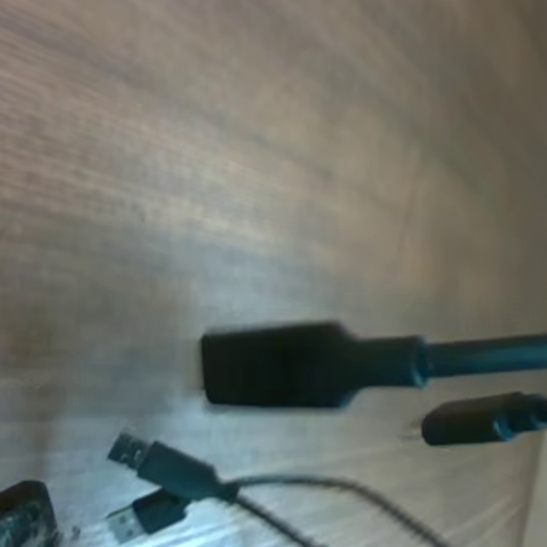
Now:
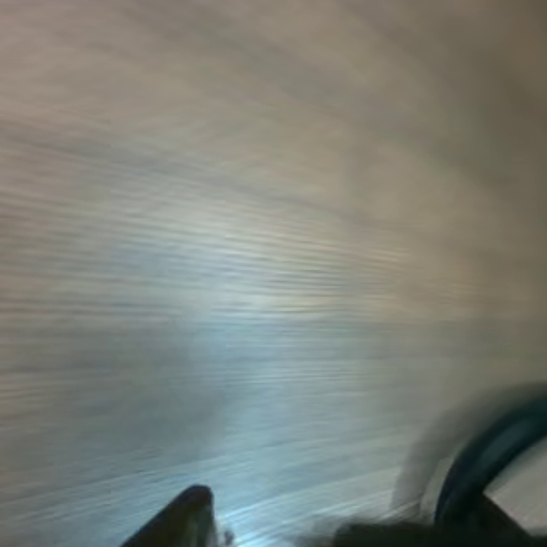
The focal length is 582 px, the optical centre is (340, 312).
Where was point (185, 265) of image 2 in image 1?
[141, 170]
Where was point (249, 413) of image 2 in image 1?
[188, 324]
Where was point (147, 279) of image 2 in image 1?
[104, 175]
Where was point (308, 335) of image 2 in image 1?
[253, 263]
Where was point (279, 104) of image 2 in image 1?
[248, 42]
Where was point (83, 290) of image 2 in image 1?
[42, 171]
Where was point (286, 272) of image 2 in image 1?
[238, 200]
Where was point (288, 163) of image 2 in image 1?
[251, 98]
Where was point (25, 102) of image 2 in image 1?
out of view
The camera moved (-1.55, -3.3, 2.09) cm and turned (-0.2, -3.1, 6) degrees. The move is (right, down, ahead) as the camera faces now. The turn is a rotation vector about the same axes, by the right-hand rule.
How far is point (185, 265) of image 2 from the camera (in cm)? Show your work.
Same point in image 1: (141, 170)
Lens distortion: small
With the camera's turn undone = (141, 170) rotated by (0.2, 3.1, -6) degrees = (162, 190)
Parallax in y = 190 - 265 = -75 px
Pixels from centre = 190 - 312 = -122 px
Depth = (focal length · move down - pixels from centre · move ahead) / parallax = (582 · (-3.3) - (-122) · 2.09) / (-75) = (-1920.6 - (-254.98)) / (-75) = -1665.62 / (-75) = 22.2 cm
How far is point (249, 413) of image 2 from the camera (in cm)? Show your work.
Same point in image 1: (188, 324)
Lens distortion: small
With the camera's turn undone = (188, 324) rotated by (0.2, 3.1, -6) degrees = (223, 336)
Parallax in y = 336 - 413 = -77 px
Pixels from centre = 336 - 312 = 24 px
Depth = (focal length · move down - pixels from centre · move ahead) / parallax = (582 · (-3.3) - 24 · 2.09) / (-77) = (-1920.6 - 50.16) / (-77) = -1970.76 / (-77) = 25.6 cm
